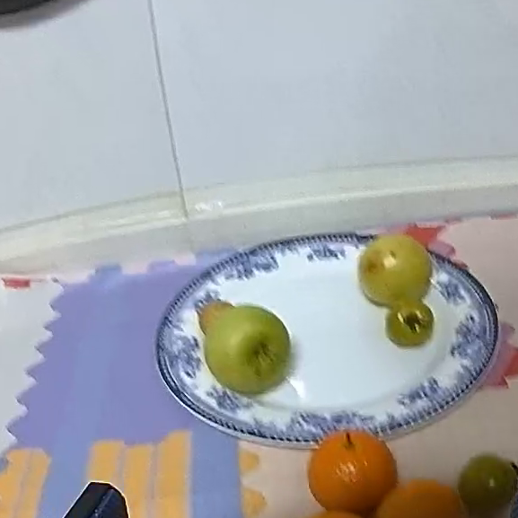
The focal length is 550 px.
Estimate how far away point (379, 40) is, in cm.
37.2
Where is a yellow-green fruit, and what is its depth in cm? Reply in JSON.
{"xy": [395, 268], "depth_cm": 35.0}
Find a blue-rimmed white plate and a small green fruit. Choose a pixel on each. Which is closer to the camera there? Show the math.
Blue-rimmed white plate: pixel (443, 392), depth ~ 29.1 cm
Small green fruit: pixel (487, 484), depth ~ 23.1 cm
Compare the depths: 23.1 < 29.1
Closer to the camera: small green fruit
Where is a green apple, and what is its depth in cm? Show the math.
Pixel: (247, 349)
Opposite edges: (242, 304), (252, 396)
Span in pixels = sqrt((252 - 242)**2 + (396 - 304)**2) = 93 px
True span ~ 5.1 cm
Distance from the camera = focal length * true span / span in pixels = 550 * 5.1 / 93 = 30.2 cm
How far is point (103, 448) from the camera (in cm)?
29.1
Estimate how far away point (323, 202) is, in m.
0.433
